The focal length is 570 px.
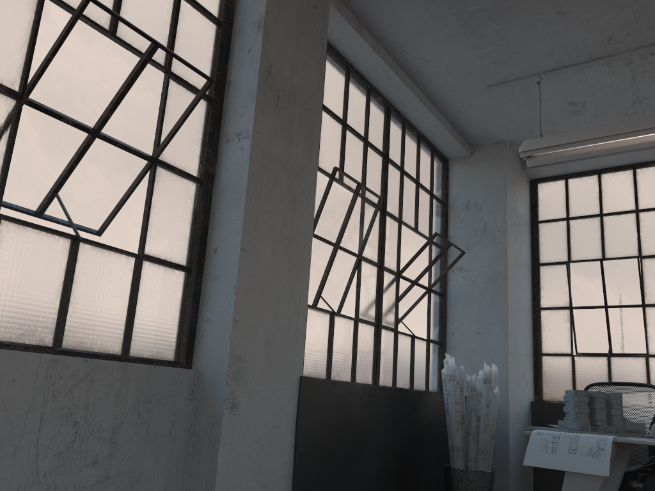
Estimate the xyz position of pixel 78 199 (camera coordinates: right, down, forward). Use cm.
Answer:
(-110, -27, 251)

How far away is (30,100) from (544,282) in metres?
4.89

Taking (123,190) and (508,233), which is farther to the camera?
(508,233)

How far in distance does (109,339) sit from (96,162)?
29.9 inches

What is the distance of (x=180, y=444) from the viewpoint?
2485 mm

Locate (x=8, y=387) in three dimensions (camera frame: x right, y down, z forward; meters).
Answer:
(-1.07, 0.42, 1.90)

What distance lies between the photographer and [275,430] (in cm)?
275

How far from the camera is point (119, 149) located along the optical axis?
245 cm

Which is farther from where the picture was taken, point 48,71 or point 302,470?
point 302,470

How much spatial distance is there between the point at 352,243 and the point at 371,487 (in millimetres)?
1584

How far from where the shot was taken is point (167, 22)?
8.92 feet

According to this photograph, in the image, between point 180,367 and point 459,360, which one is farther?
point 459,360

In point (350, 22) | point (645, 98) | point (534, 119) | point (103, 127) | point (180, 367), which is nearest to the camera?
point (103, 127)

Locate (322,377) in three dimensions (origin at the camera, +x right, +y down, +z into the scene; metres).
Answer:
(-0.03, 0.73, 3.56)

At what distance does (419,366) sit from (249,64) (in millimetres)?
2885

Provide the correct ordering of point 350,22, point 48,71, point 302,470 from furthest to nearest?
point 350,22 → point 302,470 → point 48,71

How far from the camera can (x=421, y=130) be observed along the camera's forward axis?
16.5 ft

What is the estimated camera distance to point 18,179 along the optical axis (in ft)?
7.53

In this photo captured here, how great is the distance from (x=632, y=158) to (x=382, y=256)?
280 centimetres

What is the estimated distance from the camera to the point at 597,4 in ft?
11.4

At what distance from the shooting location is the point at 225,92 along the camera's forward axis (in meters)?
2.97

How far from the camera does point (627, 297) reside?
17.0 feet

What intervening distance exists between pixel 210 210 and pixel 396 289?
6.85 feet
